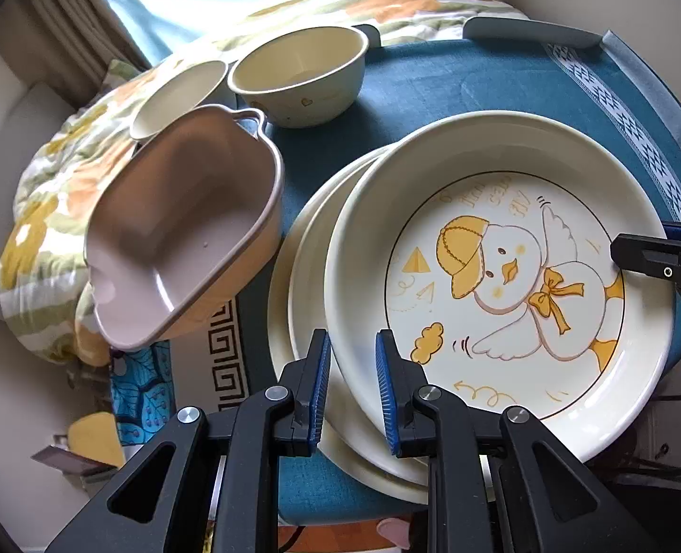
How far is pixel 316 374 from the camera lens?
0.089 m

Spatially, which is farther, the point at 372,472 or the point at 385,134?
the point at 385,134

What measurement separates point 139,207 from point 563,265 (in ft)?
0.949

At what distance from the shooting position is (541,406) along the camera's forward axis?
10.1cm

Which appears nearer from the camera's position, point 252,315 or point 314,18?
point 252,315

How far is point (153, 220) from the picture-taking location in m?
0.202

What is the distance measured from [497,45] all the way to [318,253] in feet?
1.115

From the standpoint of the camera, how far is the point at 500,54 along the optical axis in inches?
8.75

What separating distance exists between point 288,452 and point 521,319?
11.6 cm

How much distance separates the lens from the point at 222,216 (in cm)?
20.5

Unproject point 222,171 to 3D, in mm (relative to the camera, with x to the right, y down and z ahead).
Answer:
(-93, -81, 205)

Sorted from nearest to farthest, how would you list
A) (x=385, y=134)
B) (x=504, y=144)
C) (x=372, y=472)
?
1. (x=372, y=472)
2. (x=504, y=144)
3. (x=385, y=134)

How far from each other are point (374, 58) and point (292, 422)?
319 mm

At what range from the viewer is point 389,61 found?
0.237 meters

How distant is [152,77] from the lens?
68.8 centimetres

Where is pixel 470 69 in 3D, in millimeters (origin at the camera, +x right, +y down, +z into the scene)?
(132, -212, 220)

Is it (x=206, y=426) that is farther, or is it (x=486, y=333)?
(x=486, y=333)

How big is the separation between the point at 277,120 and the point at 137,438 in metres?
0.269

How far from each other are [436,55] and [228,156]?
24.0 centimetres

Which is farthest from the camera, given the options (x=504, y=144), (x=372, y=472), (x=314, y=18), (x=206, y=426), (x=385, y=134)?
(x=314, y=18)

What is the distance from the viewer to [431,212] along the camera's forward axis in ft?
0.474

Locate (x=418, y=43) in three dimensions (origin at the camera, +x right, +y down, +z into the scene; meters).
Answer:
(0.083, -0.257, 0.237)

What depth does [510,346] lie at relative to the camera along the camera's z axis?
117 millimetres
